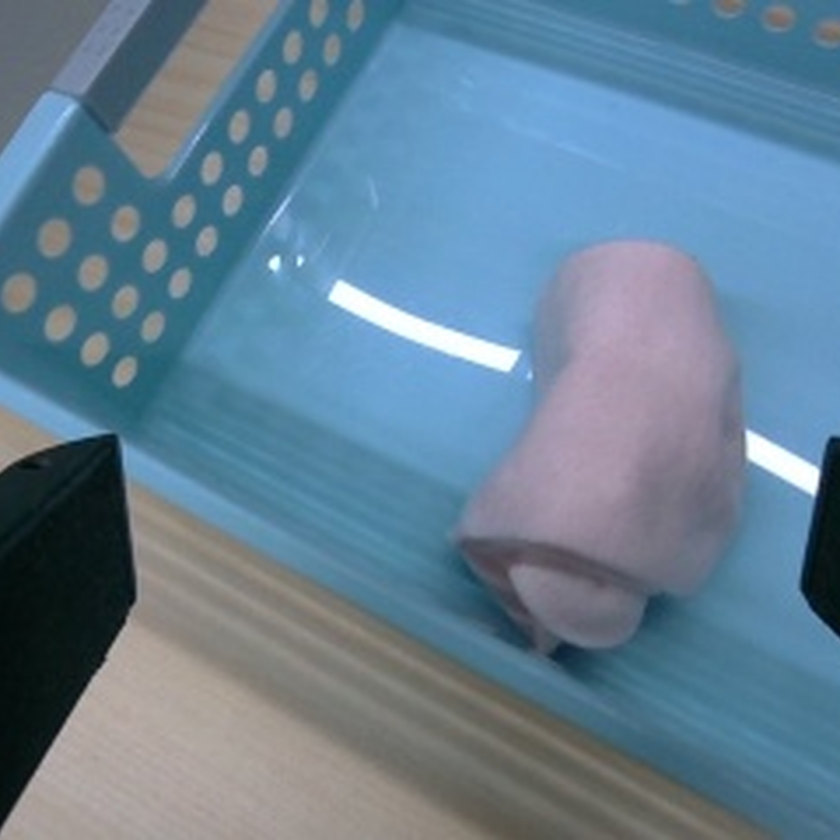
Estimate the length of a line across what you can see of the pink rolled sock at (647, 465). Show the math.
Real span ≈ 5.4 cm
Endpoints: (529, 422), (740, 499)
Apparent span = √((740 - 529)² + (499 - 422)²) = 225 px
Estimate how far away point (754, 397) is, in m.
0.211
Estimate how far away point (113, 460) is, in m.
0.085
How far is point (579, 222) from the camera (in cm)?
23.3
